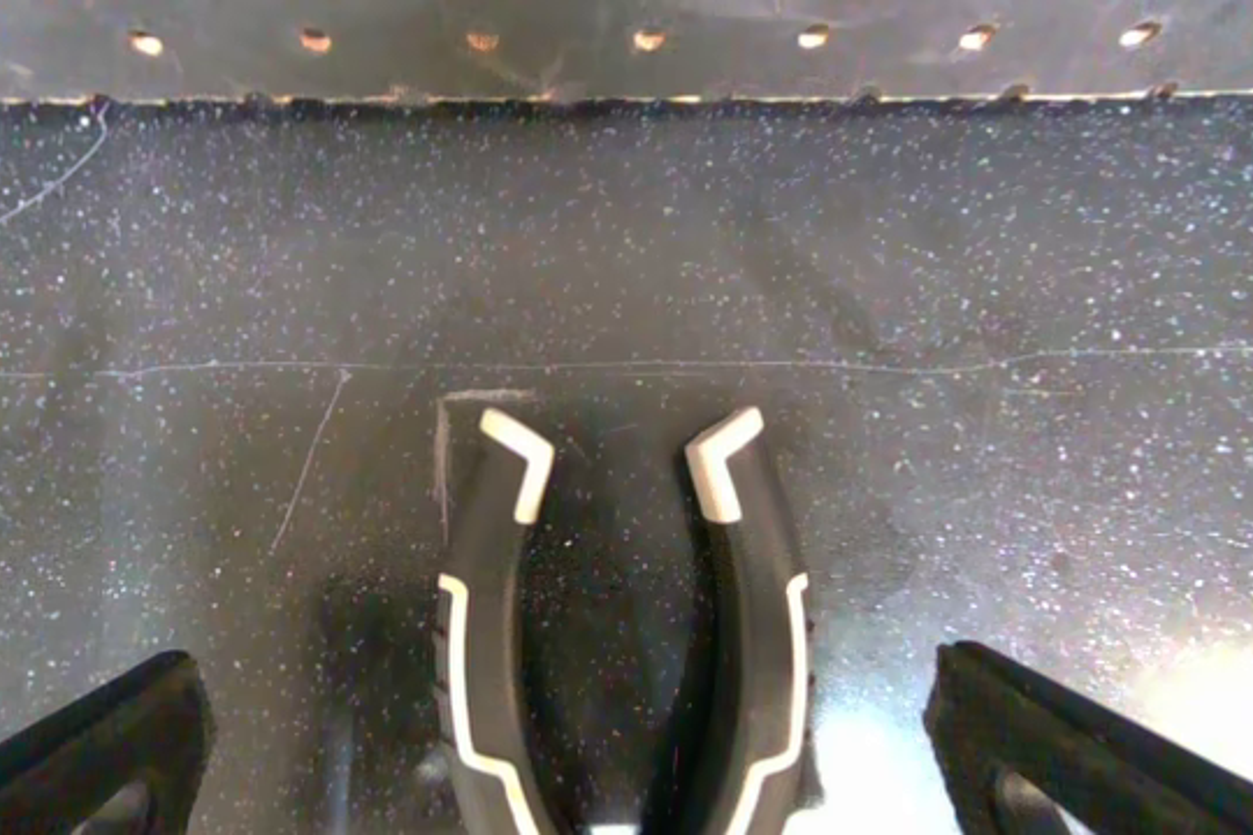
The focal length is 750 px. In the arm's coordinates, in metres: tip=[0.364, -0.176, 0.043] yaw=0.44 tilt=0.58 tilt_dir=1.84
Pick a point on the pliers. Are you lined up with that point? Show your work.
Pliers: at (745, 775)
Where the gripper would land: (546, 653)
Error right in the picture ~ 0.028 m
Error up in the picture ~ -0.013 m
Picture right, in the arm's axes = (cos(yaw), sin(yaw)) = (cos(0.44), sin(0.44)) = (0.905, 0.426)
Picture up, in the arm's axes = (-sin(yaw), cos(yaw)) = (-0.426, 0.905)
Move = error right * picture right + error up * picture up = 0.028 * (0.905, 0.426) + (-0.013) * (-0.426, 0.905) = (0.031, 0.000) m
Target = tip + move = (0.364, -0.176) + (0.031, 0.000) = (0.395, -0.176) m
Distance to move = sqrt(0.031**2 + 0.000**2) = 0.031 m
Lined up (within 0.02 m)? 0.031 >= 0.02, so no
